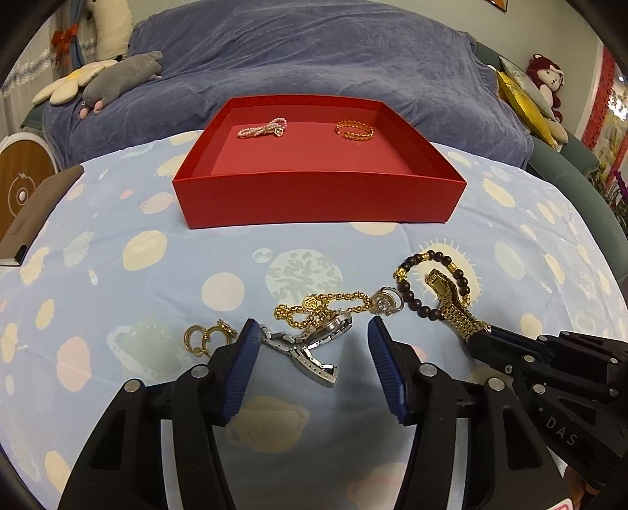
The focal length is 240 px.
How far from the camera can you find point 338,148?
0.952ft

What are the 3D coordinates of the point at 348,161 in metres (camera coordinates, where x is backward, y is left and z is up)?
(-0.269, -0.039, 0.121)

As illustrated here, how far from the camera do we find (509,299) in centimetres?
16.7

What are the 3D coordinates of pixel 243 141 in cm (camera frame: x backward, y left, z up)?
(-28.7, 9.7, 16.3)

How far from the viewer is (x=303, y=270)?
0.170 meters

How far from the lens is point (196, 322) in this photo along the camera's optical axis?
5.41 inches

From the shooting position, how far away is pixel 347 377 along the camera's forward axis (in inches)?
4.96

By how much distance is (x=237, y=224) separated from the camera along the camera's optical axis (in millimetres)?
189

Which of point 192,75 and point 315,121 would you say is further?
point 192,75

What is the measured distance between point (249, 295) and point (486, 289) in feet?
0.627

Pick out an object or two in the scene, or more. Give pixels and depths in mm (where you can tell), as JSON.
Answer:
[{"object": "silver ring", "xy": [389, 299]}, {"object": "pearl bracelet", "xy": [261, 128]}, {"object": "blue blanket", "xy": [314, 50]}, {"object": "dark bead bracelet", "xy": [411, 289]}, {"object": "red tray", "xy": [314, 195], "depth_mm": 176}, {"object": "gold bangle", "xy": [353, 130]}]

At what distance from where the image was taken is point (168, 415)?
5.9 centimetres

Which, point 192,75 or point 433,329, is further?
point 192,75

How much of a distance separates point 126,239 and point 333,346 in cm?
20.0

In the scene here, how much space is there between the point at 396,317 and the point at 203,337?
123 millimetres

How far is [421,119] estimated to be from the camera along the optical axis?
2.231 ft

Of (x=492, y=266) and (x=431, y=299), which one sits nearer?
(x=431, y=299)

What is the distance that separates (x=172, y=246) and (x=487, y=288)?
10.55 inches
